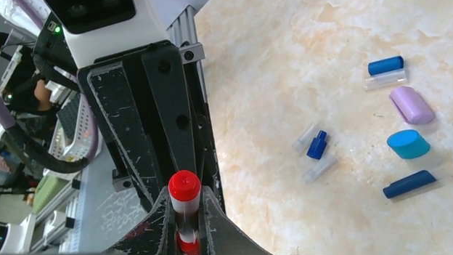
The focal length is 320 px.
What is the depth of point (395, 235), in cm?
28.0
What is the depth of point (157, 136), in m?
0.19
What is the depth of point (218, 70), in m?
0.60
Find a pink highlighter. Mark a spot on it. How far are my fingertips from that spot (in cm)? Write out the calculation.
Where the fingertips would meet: at (190, 192), depth ≈ 14.9 cm
Pink highlighter: at (415, 112), depth ≈ 28.6 cm
Ahead = object depth − fingertip depth = 28.6 − 14.9 = 13.7 cm
Right of the fingertips ≈ 20.3 cm
Down from the fingertips ≈ -5.4 cm
Total distance = √(ahead² + right² + down²) = √(13.7² + 20.3² + (-5.4)²) = 25.1 cm
